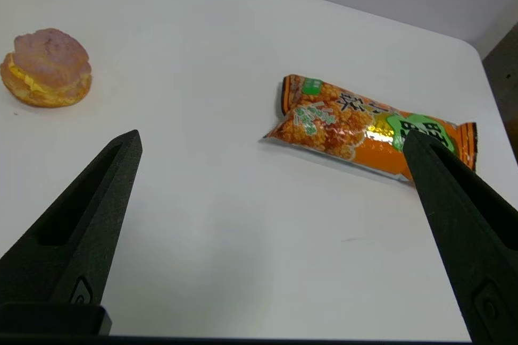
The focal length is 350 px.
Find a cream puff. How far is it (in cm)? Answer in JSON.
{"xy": [46, 67], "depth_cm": 30.8}
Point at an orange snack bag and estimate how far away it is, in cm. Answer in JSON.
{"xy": [367, 132], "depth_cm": 32.9}
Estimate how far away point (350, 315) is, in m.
0.269
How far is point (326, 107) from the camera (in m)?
0.339
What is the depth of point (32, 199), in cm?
28.4
